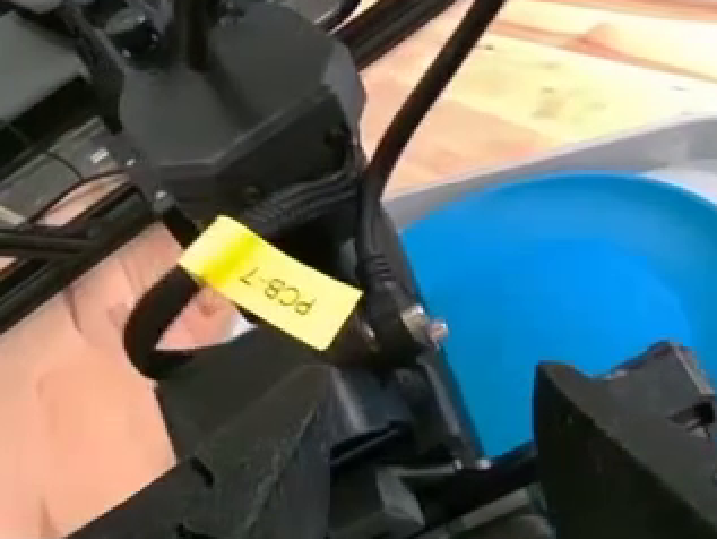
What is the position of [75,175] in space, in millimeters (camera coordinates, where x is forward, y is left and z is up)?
(819, 312, 104)

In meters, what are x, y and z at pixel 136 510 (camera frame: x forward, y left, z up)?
(0.064, 0.019, -0.021)

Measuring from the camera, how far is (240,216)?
7.31 inches

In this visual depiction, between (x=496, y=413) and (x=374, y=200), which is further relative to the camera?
(x=496, y=413)

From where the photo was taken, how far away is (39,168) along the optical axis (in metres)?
0.89

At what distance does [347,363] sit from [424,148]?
0.42 m

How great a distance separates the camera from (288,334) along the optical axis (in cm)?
16.0

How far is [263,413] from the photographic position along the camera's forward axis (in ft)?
0.28

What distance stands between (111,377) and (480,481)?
404 millimetres

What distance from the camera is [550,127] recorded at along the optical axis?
1.703ft

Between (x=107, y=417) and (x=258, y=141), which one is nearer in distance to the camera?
(x=258, y=141)

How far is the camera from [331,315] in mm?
165

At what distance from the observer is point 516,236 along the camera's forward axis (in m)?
0.44

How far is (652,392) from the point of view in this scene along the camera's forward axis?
0.16 m

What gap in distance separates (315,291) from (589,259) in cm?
27.4

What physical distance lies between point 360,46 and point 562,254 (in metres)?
0.40

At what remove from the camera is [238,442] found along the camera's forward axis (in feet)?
0.25

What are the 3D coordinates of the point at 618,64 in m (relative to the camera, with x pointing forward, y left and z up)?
(0.538, -0.193, 0.152)

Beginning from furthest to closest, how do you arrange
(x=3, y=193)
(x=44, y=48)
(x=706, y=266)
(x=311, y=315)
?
(x=44, y=48) → (x=3, y=193) → (x=706, y=266) → (x=311, y=315)

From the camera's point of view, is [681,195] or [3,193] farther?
[3,193]

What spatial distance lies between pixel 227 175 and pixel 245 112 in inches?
0.67

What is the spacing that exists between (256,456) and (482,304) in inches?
13.75

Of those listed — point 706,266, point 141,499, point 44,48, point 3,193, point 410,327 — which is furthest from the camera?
point 44,48
